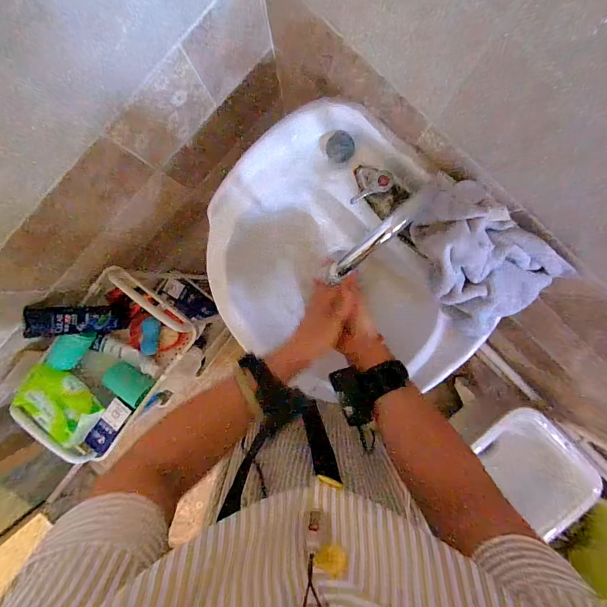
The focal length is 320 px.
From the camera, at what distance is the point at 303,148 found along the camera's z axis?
1.642ft

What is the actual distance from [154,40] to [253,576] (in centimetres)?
56.4

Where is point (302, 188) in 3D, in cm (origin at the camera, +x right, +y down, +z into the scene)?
(-0.2, -19.7, 53.4)

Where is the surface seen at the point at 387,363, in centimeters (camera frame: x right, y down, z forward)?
(11.2, 7.9, 43.3)

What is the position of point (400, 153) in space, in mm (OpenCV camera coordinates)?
(143, -220, 460)

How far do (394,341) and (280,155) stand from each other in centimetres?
36.9

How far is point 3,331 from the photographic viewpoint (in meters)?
0.637

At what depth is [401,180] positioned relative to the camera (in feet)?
1.556

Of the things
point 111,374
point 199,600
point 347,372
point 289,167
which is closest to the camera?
point 199,600

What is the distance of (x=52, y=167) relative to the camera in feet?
1.344

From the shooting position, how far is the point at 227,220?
538 mm

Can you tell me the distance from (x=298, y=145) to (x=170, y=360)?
0.517 m

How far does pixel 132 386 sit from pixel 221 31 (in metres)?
0.679

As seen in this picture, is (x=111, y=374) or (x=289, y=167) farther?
(x=111, y=374)

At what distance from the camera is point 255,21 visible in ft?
1.549

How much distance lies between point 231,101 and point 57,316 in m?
0.545

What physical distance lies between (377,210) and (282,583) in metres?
0.461

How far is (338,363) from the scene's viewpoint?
436 millimetres

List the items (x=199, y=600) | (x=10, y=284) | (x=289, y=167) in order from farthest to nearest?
(x=10, y=284)
(x=289, y=167)
(x=199, y=600)

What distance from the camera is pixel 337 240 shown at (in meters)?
0.559

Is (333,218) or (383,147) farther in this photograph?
(333,218)

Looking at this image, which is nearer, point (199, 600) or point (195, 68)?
point (199, 600)

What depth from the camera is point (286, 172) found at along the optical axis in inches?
20.48
